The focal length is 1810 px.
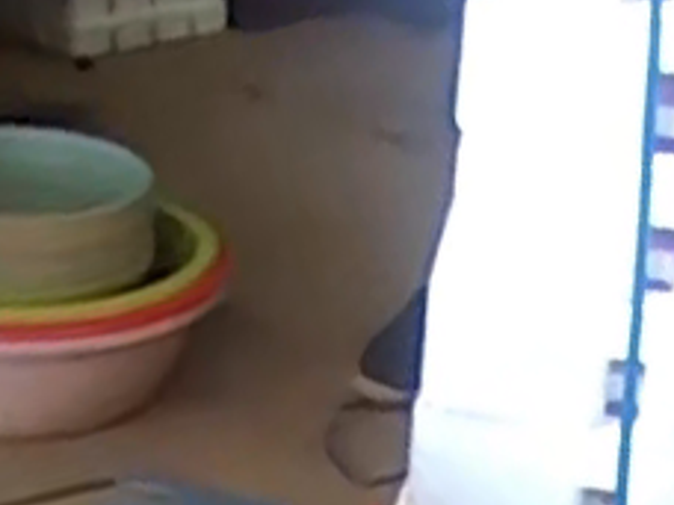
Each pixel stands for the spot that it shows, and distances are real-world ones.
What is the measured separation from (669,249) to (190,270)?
35.38 inches

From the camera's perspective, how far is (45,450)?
1536mm

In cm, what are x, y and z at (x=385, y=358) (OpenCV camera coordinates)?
(4.8, 10.3, 176.7)

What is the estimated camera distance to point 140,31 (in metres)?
2.765

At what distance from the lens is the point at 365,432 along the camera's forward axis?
158.1cm

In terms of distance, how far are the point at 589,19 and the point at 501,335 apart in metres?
0.138

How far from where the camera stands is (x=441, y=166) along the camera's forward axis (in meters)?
2.768

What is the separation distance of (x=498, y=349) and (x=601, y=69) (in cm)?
12.5

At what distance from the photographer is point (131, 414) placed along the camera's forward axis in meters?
1.600

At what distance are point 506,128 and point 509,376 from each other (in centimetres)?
10.3

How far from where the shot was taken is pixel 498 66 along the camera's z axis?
718 mm

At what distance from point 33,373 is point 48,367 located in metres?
0.013

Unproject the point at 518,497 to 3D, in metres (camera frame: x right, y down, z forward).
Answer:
(0.077, 0.103, 0.765)

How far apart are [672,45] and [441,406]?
0.182 metres

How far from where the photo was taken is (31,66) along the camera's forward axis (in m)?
2.412

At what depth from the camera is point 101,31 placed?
2.789 meters

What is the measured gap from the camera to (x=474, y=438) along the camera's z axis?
0.749 m

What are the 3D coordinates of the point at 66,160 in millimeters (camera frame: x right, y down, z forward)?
(-258, -88, 1756)
